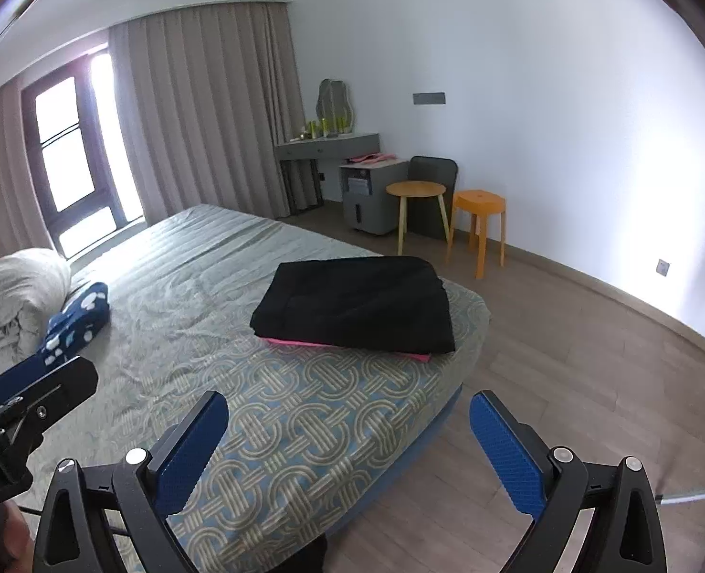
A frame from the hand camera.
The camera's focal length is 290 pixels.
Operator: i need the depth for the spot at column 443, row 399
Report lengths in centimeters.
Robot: It's roughly 39.9 centimeters from the lens.
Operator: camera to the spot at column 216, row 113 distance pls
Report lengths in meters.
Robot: About 2.065 meters from the camera.
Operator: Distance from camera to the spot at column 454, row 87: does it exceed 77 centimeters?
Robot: Yep
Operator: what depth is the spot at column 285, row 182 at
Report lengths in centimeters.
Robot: Maybe 287.3 centimeters.
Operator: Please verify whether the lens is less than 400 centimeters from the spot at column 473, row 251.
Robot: Yep
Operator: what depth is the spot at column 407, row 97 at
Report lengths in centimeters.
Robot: The spot at column 407, row 97 sits about 181.4 centimeters away.
